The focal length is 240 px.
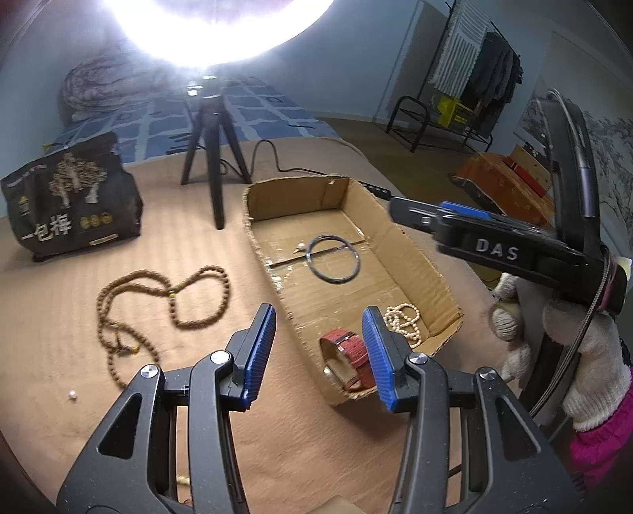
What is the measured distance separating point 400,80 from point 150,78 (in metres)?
1.93

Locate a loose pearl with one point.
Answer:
(72, 394)

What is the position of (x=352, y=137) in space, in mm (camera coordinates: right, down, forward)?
(238, -764, 1536)

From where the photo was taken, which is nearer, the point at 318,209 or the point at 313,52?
the point at 318,209

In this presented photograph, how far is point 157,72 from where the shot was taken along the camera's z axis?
0.60 m

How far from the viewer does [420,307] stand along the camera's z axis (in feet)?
0.92

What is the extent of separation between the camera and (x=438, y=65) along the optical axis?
122.5cm

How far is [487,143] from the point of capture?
2179 mm

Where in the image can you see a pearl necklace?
(404, 322)

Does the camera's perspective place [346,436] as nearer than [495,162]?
Yes

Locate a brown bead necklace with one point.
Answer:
(173, 310)

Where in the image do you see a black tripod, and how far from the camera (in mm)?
(214,150), 273 mm

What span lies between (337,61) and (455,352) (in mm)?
1845

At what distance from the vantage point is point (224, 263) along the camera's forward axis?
0.916 feet

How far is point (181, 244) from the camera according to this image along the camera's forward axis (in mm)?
281

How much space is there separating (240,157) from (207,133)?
90 mm

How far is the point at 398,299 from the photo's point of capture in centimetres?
29.2

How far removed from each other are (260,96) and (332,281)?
2.957 ft

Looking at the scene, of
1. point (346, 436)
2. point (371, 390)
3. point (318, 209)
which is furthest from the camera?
point (318, 209)

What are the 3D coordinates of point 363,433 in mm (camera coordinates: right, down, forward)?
(45, 178, 183)

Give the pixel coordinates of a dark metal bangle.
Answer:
(333, 258)

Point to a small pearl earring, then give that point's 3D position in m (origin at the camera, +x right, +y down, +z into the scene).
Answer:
(301,247), at (-0.021, -0.002, 0.312)

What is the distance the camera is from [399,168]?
1.38 meters
